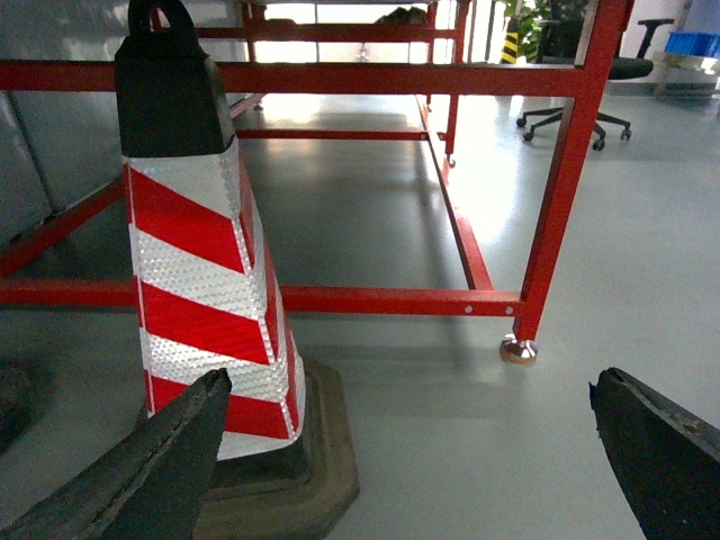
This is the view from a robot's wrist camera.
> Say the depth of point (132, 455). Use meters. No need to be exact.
About 0.07 m
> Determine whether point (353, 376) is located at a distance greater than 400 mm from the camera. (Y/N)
Y
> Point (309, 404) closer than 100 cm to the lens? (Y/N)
Y
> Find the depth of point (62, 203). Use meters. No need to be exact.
About 1.39 m
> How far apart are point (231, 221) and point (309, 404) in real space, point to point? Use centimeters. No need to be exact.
About 40 cm
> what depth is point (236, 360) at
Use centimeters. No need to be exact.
About 56 cm
